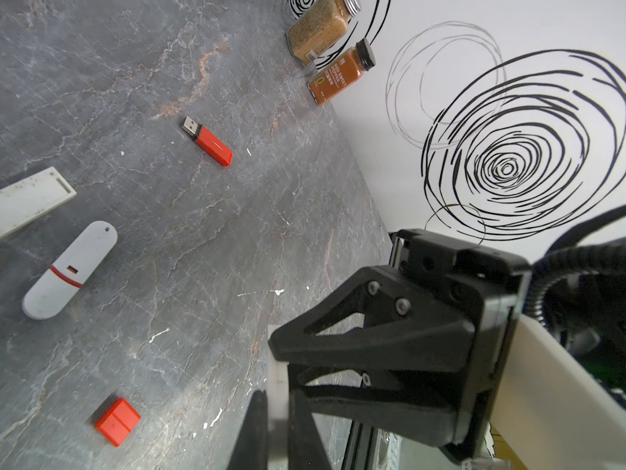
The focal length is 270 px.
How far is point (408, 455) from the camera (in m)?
0.42
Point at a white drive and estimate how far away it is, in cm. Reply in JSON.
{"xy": [63, 279], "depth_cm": 14.6}
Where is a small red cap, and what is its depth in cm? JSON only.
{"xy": [120, 418], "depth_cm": 15.1}
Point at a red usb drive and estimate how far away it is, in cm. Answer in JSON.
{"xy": [201, 135], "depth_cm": 25.0}
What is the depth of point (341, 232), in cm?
44.5
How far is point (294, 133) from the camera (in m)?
0.41
